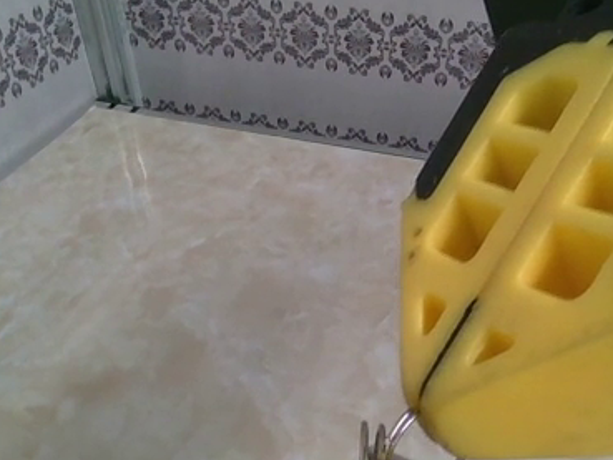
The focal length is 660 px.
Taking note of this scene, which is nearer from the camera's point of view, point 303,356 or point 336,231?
point 303,356

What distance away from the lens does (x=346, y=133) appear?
0.75m

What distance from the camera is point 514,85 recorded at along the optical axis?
0.353ft

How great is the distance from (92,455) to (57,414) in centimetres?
4.2

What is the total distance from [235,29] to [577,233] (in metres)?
0.69

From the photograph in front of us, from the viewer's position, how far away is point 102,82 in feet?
2.61

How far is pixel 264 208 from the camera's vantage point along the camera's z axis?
578 mm

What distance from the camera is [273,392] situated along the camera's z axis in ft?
1.37

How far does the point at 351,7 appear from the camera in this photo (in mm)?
666

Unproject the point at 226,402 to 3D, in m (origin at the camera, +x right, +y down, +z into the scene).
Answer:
(-0.050, 0.109, 0.412)

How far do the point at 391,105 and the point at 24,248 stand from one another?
390 mm

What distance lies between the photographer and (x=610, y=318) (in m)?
0.08

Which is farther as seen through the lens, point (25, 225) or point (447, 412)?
point (25, 225)

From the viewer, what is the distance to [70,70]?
755mm

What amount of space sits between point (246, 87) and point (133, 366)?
0.41 metres

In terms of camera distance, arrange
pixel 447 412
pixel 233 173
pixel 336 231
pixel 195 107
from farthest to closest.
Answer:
pixel 195 107
pixel 233 173
pixel 336 231
pixel 447 412

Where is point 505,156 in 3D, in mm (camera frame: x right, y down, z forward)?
(33, -12, 105)

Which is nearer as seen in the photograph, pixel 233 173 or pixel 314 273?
pixel 314 273

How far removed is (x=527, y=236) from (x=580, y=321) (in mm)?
16

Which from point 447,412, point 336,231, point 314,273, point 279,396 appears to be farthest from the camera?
point 336,231

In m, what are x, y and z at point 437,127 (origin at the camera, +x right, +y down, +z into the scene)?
(0.143, -0.111, 0.706)

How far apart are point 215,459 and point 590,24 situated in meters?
0.34

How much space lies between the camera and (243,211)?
575 mm
